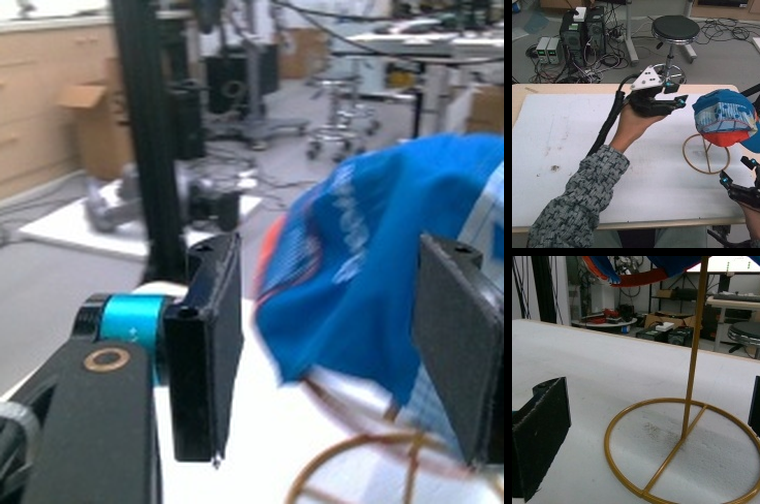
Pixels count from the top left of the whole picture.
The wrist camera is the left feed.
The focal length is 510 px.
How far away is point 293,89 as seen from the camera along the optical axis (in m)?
4.671

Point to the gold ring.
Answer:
(347,463)

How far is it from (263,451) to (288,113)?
370.3 cm

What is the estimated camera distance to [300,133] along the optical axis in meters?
3.630

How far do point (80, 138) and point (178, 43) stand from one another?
3.265 feet

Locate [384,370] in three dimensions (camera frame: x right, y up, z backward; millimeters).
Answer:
(46, -41, -171)

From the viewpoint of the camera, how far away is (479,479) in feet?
1.150

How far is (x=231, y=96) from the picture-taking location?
369.2cm

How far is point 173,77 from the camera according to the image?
3275mm

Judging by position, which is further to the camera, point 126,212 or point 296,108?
point 296,108

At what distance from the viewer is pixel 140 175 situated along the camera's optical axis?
1276 mm

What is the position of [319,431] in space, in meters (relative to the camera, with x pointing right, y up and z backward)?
(0.054, -0.144, -0.402)

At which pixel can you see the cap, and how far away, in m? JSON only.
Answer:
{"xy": [404, 205], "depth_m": 0.176}

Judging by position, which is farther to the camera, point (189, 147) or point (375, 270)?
point (189, 147)

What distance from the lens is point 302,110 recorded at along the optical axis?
3.907 metres

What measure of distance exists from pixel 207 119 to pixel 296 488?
11.739ft

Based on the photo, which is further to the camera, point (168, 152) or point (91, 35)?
point (91, 35)

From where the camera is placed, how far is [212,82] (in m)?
3.711

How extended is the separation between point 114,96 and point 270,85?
1529 mm
